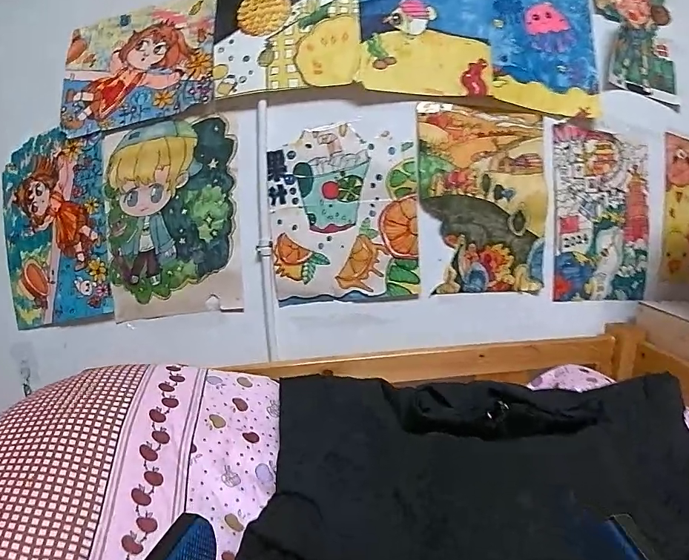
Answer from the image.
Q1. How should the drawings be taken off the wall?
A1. Peel slowly to avoid tearing

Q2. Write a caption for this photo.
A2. A black garment lies on a bed beneath a wall of colorful drawings.

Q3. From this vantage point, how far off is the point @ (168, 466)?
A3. 38.2 cm or so.

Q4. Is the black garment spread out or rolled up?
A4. Spread out

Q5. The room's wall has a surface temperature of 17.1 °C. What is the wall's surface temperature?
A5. 17.1 °C

